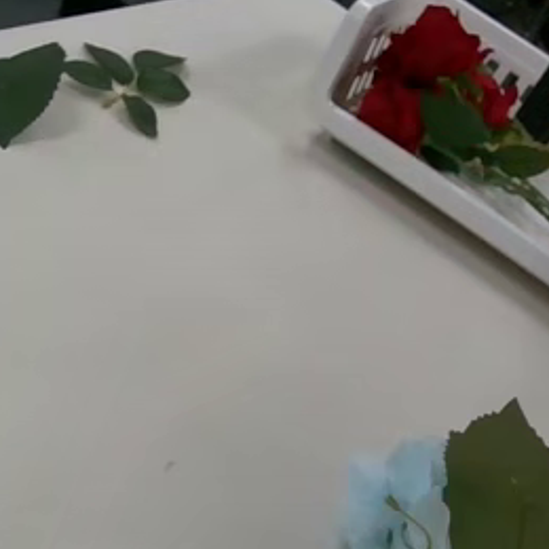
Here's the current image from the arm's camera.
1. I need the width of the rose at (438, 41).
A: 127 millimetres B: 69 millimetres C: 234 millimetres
B
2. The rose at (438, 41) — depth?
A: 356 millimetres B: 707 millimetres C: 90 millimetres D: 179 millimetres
B
